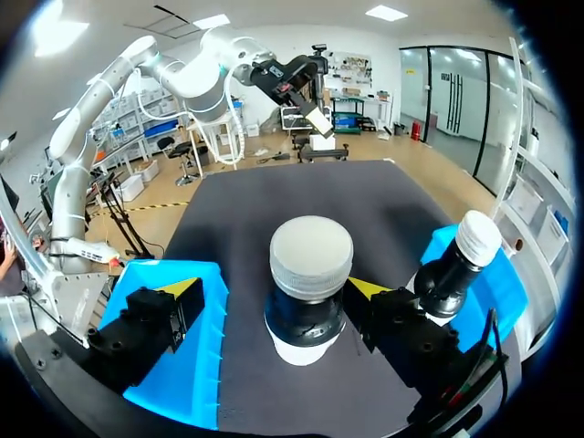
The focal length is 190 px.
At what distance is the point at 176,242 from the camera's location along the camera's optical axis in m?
0.373

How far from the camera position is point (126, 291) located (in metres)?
0.210

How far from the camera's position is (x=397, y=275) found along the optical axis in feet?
0.889

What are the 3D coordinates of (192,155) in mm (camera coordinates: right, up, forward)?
(-1316, 866, 2584)

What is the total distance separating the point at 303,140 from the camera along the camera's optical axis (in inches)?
110.05

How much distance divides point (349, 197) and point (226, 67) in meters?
0.417

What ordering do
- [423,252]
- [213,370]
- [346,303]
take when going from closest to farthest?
[346,303], [213,370], [423,252]

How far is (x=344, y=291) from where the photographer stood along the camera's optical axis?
103 mm

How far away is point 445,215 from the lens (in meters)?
0.369

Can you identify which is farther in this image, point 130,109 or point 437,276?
point 130,109

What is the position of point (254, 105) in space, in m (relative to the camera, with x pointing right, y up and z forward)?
(-0.571, 2.291, 3.607)

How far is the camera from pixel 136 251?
1.231m

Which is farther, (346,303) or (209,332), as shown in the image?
(209,332)

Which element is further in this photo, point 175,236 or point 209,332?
point 175,236

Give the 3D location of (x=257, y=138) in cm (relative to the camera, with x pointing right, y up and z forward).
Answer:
(-46.4, 149.7, 362.1)

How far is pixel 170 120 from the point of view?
3.386 metres

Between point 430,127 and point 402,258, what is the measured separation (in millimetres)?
4578

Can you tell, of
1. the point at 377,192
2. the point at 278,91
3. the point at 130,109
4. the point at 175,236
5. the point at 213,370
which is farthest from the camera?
the point at 130,109

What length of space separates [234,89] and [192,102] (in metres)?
3.906

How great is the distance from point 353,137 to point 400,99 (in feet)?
6.984

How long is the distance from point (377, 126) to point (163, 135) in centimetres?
476.2

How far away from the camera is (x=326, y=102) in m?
3.037

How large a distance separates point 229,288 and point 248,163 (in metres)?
2.511
